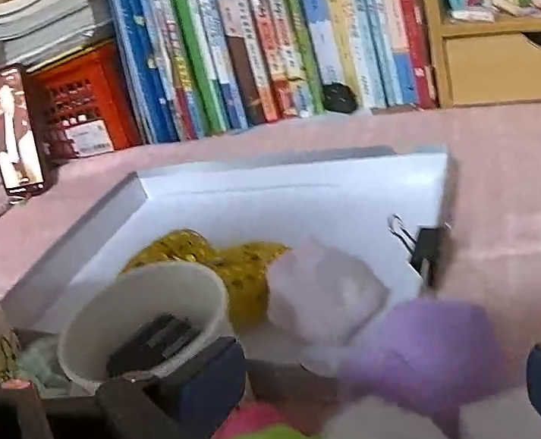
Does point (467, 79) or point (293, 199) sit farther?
point (467, 79)

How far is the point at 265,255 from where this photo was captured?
0.337 metres

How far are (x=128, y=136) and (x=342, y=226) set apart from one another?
37.6 centimetres

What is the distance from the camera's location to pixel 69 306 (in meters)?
0.413

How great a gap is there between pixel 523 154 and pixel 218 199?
0.857 feet

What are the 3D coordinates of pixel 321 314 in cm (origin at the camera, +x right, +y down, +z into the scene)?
(2.5, 4.7, 28.1)

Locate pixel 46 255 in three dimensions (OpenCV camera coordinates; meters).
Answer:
(-0.181, 0.029, 0.430)

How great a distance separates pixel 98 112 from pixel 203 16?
177 millimetres

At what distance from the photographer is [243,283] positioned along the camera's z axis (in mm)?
316

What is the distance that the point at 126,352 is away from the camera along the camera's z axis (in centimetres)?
23.8

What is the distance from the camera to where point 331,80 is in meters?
0.631

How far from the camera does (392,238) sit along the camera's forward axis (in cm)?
37.5

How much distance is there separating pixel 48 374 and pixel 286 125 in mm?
444

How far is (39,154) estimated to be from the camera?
2.178 feet

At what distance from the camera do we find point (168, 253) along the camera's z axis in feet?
1.185

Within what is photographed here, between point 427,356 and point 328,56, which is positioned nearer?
point 427,356

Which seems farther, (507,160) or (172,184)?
(172,184)
